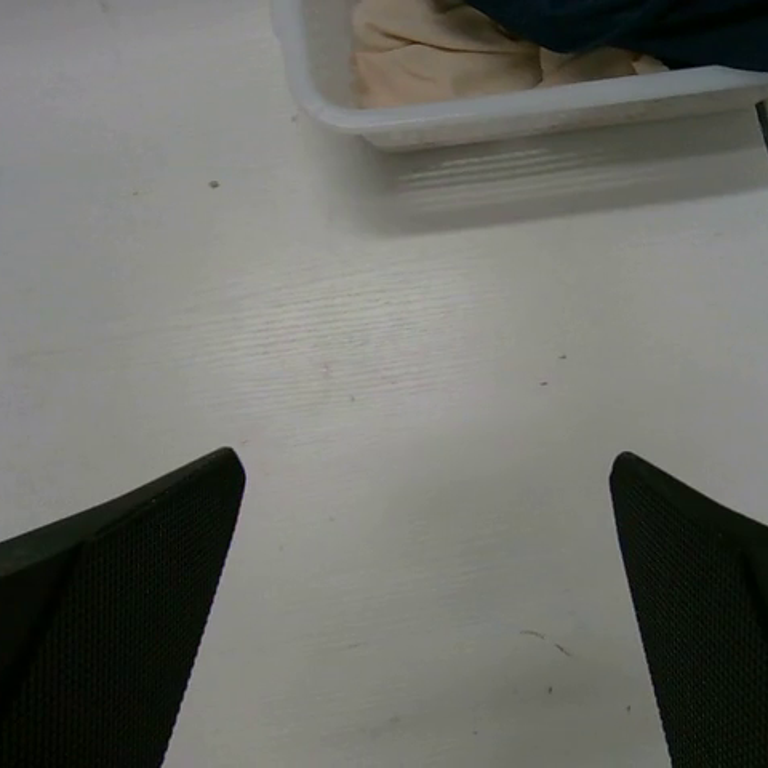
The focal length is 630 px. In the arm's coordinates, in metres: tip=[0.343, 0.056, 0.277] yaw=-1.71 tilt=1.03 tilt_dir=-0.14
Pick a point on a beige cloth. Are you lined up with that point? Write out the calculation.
Beige cloth: pixel (423, 52)
Going straight down, the gripper lands at: (445, 476)
Offset right in the image ≈ -0.015 m
Offset up in the image ≈ 0.270 m
Image right, in the arm's axes = (cos(yaw), sin(yaw)) = (cos(-1.71), sin(-1.71)) = (-0.139, -0.990)
Image up, in the arm's axes = (-sin(yaw), cos(yaw)) = (0.990, -0.139)
Move = offset right × image right + offset up × image up = -0.015 × (-0.139, -0.990) + 0.270 × (0.990, -0.139) = (0.269, -0.023) m
Target = tip + move = (0.343, 0.056) + (0.269, -0.023) = (0.612, 0.033) m
Length of the move = √(0.269² + (-0.023)²) = 0.270 m
Lined up (within 0.02 m)? 0.270 ≥ 0.02, so no
